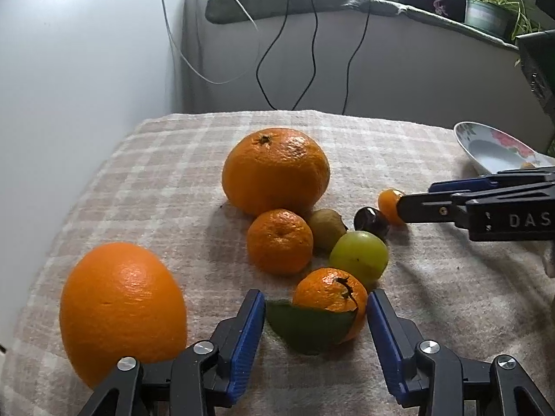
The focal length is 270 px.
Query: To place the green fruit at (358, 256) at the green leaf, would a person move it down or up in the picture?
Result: Down.
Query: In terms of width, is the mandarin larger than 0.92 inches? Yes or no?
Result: Yes.
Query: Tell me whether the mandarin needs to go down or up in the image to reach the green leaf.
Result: Down.
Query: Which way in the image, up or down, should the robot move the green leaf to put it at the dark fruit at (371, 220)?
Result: Up.
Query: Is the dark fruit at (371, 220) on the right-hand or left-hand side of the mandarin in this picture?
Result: Right.
